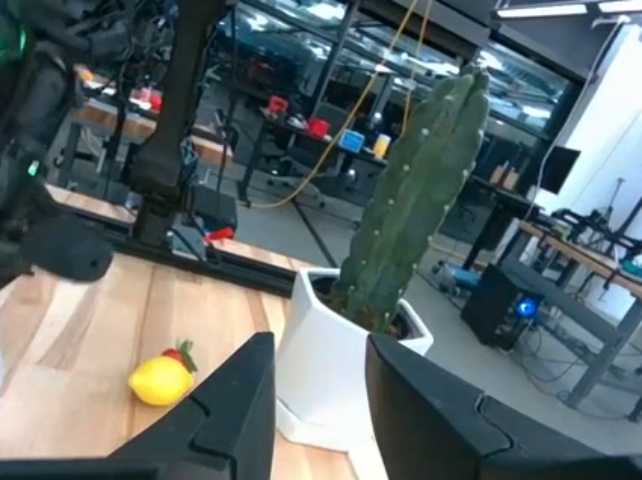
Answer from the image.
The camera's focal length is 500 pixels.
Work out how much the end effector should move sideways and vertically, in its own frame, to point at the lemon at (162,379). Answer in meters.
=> The gripper should go 0.120m to the left and 0.186m down.
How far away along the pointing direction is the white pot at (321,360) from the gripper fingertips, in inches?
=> 11.6in in the pointing direction.
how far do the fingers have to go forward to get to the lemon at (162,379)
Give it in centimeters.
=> 27.5cm ahead.
